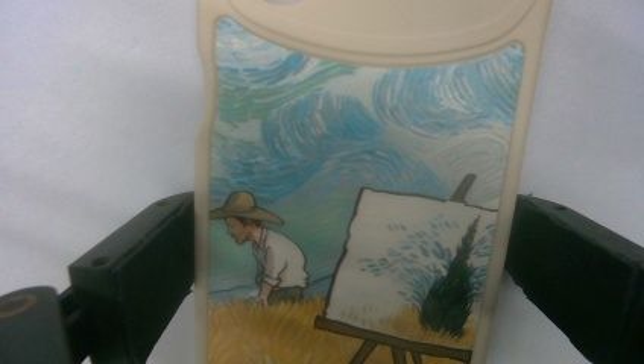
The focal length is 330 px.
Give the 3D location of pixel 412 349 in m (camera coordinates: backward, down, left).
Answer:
(-0.081, 0.042, -0.022)

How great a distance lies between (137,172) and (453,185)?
9.0 cm

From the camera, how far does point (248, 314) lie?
0.079 m

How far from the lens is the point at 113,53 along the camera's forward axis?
93 millimetres

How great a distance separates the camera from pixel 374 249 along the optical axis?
0.077 meters

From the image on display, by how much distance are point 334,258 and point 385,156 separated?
0.086 ft

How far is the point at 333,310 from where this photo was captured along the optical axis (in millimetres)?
80

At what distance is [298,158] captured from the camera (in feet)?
0.242

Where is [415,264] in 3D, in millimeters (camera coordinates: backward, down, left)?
(-77, 20, -22)

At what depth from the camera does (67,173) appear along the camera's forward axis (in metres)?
0.100

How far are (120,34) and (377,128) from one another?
3.05 inches

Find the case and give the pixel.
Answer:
(357, 188)

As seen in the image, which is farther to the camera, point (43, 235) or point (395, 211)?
point (43, 235)

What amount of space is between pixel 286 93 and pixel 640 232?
0.114 metres

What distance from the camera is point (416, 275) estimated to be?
7.8 centimetres

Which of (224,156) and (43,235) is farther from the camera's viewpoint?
(43,235)

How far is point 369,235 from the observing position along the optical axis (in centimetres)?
7.6
